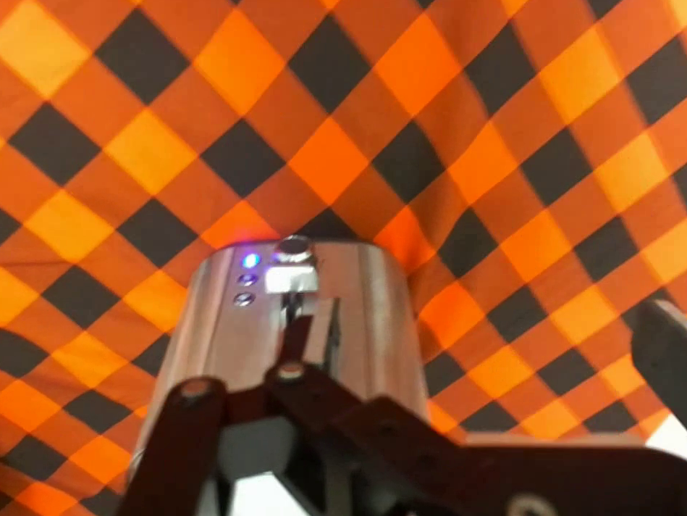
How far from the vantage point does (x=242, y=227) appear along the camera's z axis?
0.37 meters

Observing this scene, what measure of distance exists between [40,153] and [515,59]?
300mm

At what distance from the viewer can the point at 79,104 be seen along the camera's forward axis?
33.5 centimetres

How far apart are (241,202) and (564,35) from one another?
0.751 feet

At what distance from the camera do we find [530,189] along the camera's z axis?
357 millimetres

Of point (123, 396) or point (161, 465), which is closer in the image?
point (161, 465)

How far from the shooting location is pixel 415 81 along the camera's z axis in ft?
1.06

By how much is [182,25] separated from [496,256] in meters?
0.25

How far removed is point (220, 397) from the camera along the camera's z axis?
10.7 cm

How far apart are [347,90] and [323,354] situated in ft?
0.77

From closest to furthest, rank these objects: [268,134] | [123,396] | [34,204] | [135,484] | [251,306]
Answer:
[135,484] → [251,306] → [268,134] → [34,204] → [123,396]

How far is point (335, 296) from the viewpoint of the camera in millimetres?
302

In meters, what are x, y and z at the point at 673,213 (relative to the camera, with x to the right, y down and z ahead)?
(0.238, -0.032, 0.366)

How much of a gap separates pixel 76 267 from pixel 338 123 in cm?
21.2

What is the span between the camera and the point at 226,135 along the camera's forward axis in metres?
0.34

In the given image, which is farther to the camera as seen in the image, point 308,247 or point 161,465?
point 308,247

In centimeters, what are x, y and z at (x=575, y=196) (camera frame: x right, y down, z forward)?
(16.2, -4.3, 36.0)

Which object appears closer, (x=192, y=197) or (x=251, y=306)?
(x=251, y=306)

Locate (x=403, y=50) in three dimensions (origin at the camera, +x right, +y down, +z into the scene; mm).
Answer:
(36, -124, 315)

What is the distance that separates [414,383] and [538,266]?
17.5 cm

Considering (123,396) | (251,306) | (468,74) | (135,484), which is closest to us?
(135,484)

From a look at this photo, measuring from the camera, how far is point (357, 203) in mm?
362

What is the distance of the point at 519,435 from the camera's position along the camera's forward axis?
46.9 cm
